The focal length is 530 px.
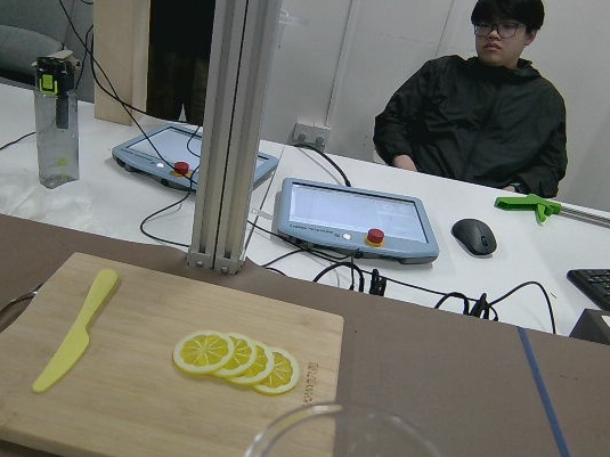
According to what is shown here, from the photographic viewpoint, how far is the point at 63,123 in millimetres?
907

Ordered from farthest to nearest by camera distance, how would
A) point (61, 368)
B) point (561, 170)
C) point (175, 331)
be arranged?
1. point (561, 170)
2. point (175, 331)
3. point (61, 368)

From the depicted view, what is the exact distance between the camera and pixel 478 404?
0.566m

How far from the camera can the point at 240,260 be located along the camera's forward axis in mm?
659

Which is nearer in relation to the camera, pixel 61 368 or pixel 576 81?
pixel 61 368

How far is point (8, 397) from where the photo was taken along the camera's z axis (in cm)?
44.5

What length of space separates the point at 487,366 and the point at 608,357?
18.1 cm

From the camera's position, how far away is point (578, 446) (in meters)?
0.543

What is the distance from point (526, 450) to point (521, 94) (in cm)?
140.4

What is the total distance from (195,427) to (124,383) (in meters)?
0.080

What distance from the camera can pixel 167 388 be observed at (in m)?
0.486

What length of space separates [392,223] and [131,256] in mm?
540

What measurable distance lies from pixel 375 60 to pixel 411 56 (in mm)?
162

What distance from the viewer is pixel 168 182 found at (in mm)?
1056

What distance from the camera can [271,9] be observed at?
1.672 ft

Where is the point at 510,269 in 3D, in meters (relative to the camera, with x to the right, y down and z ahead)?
(0.393, 0.078, 1.023)

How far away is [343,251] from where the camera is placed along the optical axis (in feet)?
3.112

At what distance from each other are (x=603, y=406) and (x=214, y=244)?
1.576ft

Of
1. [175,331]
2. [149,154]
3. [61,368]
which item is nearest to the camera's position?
[61,368]

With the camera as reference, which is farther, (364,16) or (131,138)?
(364,16)

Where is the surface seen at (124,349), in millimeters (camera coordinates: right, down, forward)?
(-176, 118, 515)

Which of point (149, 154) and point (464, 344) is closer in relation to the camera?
point (464, 344)

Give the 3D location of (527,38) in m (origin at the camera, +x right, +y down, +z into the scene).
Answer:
(0.690, -0.592, 1.634)
